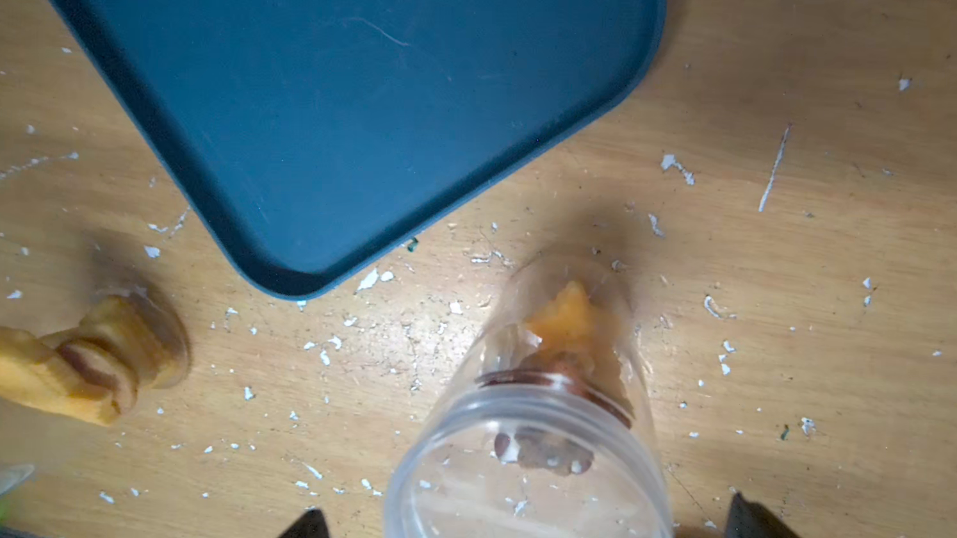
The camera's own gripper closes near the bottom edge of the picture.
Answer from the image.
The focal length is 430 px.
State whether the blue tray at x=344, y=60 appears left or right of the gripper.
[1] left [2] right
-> 1
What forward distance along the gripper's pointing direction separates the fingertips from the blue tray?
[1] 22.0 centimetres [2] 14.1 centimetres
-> 2
